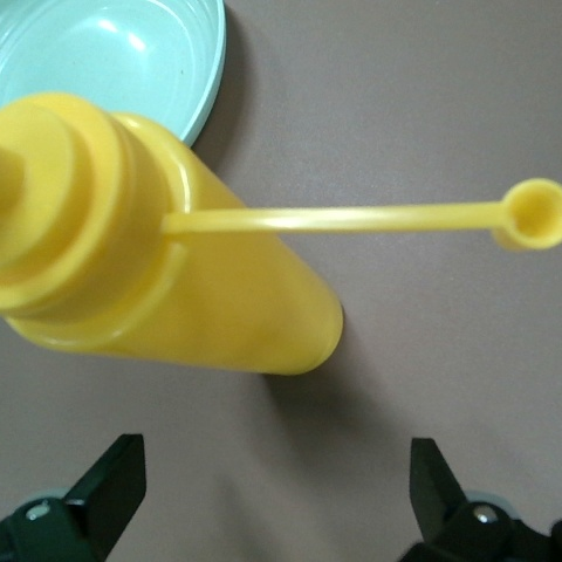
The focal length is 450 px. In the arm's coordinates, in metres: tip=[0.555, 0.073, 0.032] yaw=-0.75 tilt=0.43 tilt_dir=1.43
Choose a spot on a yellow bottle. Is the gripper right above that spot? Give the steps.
Yellow bottle: pixel (57, 190)
Where the gripper would land: (308, 437)
Gap right in the picture ≈ 0.003 m
Gap up in the picture ≈ 0.049 m
Picture right, in the arm's axes = (cos(yaw), sin(yaw)) = (cos(-0.75), sin(-0.75)) = (0.732, -0.682)
Picture up, in the arm's axes = (-sin(yaw), cos(yaw)) = (0.682, 0.732)
Move = gap right · picture right + gap up · picture up = 0.003 · (0.732, -0.682) + 0.049 · (0.682, 0.732) = (0.036, 0.034) m
New position = tip + move = (0.555, 0.073) + (0.036, 0.034) = (0.591, 0.107) m
Distance to move = √(0.036² + 0.034²) = 0.050 m
Lined up (within 0.02 m)? 0.050 ≥ 0.02, so no
